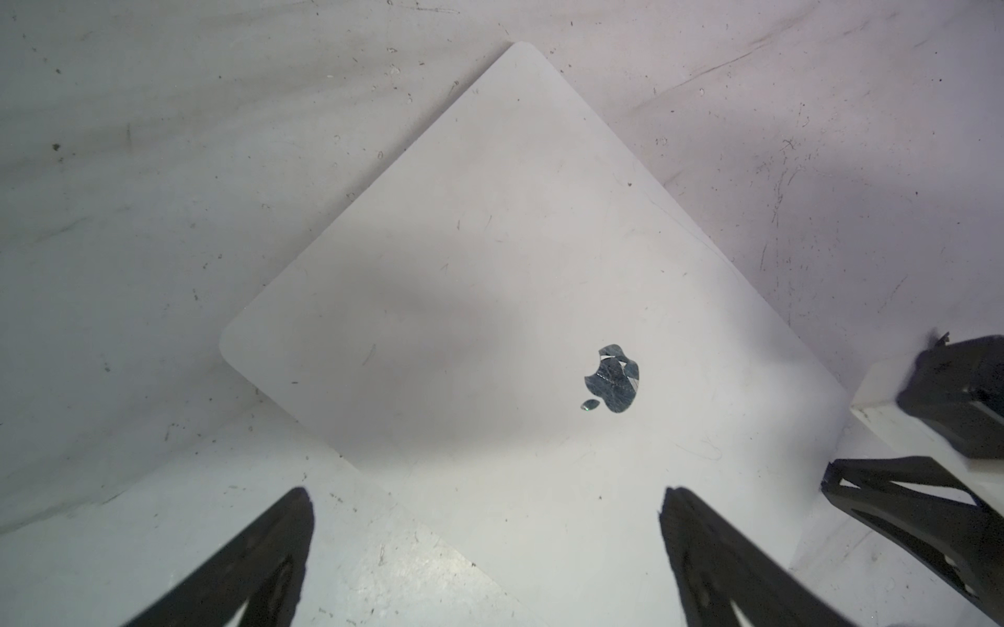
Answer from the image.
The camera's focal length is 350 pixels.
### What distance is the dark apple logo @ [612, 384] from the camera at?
The camera is 18.5 centimeters from the dark apple logo @ [612, 384].

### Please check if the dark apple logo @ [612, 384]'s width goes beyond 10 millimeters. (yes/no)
Yes.

